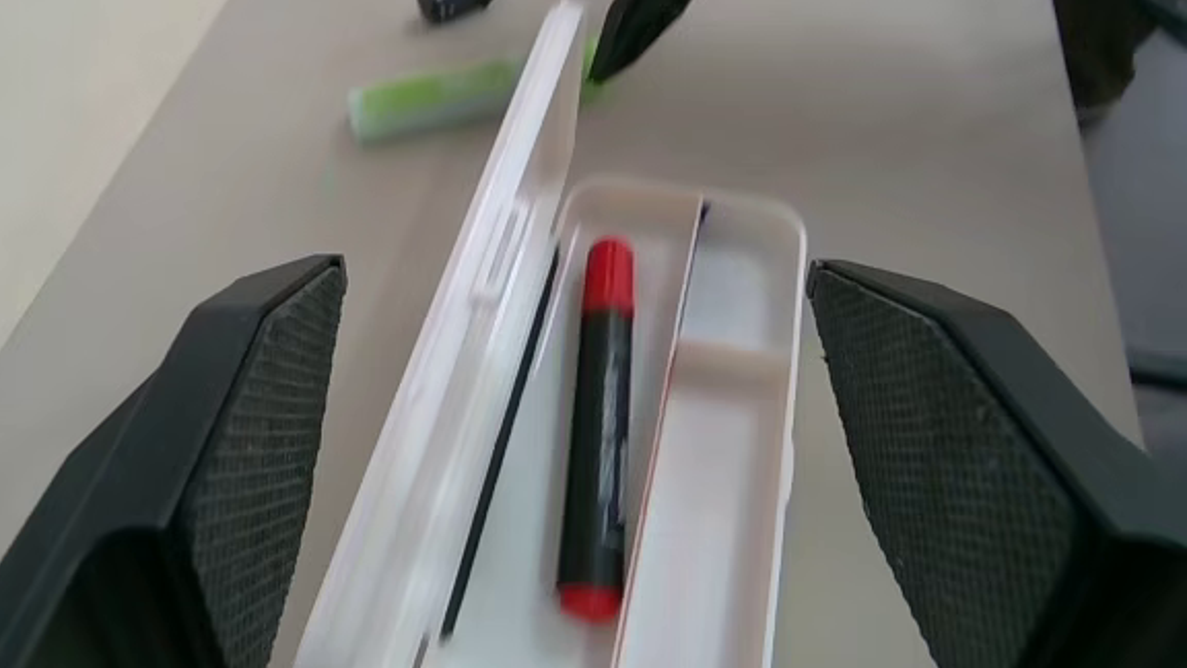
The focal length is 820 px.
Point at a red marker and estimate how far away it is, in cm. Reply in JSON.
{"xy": [590, 458], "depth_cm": 23.6}
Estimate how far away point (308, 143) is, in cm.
33.5
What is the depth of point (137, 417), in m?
0.06
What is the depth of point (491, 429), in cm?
24.9
